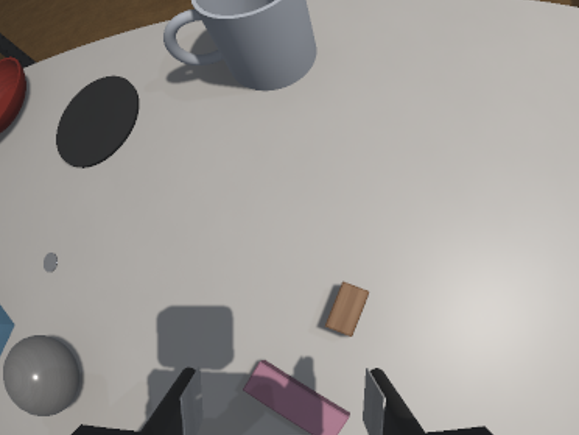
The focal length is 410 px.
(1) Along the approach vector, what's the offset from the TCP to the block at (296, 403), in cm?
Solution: 9.8 cm.
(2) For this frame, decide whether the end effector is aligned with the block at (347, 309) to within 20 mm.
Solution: No.
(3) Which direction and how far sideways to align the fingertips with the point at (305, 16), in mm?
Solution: Right 16 mm.
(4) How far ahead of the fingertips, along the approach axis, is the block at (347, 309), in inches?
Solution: 4.0 in.
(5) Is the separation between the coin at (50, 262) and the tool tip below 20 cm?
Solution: No.
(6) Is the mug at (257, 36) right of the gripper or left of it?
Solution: Left.
